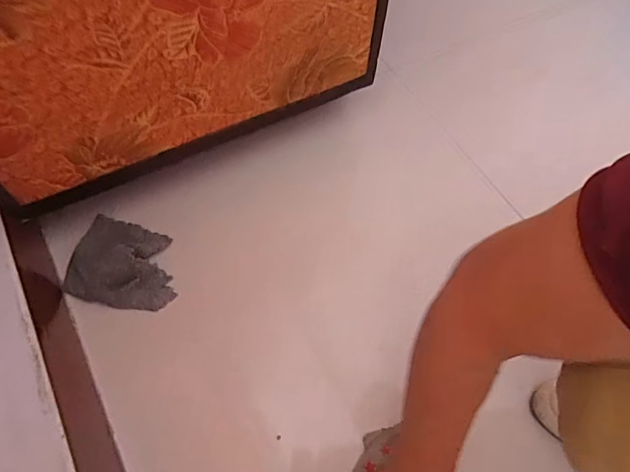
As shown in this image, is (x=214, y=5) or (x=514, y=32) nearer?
(x=214, y=5)

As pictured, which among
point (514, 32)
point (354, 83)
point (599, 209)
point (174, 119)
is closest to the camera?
point (599, 209)

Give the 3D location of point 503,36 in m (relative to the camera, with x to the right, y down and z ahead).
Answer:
(0.382, -0.404, 0.937)

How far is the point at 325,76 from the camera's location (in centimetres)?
65.6

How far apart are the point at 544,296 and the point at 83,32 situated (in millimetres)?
452

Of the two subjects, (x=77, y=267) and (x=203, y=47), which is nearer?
(x=203, y=47)

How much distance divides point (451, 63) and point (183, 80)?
57.9 centimetres

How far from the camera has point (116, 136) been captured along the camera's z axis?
559 millimetres

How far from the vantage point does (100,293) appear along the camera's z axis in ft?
1.99

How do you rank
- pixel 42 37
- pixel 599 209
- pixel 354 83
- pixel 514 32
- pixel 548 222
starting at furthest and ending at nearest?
pixel 514 32 > pixel 354 83 > pixel 42 37 > pixel 548 222 > pixel 599 209

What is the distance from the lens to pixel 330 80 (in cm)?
66.7

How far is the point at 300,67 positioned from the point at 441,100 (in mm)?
424

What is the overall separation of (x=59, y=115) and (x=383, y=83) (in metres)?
0.59

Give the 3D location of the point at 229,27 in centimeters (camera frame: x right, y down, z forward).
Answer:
(-9.4, -22.9, 50.9)

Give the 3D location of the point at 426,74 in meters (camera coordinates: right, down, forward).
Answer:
(0.212, -0.308, 0.885)

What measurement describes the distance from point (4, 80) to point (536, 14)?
94.8 cm

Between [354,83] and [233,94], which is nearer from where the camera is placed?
[233,94]

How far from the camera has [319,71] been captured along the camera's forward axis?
640mm

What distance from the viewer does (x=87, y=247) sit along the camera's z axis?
2.136 feet

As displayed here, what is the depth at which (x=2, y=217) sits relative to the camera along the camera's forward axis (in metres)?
0.56

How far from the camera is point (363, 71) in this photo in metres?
0.69

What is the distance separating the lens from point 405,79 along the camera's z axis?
88.0cm

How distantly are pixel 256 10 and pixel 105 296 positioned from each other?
0.40 metres
